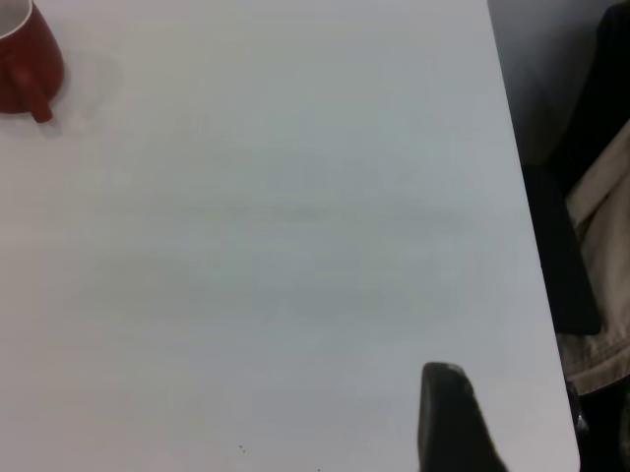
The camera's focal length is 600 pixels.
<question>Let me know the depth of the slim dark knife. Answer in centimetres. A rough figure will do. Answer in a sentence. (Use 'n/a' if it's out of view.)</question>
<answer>n/a</answer>
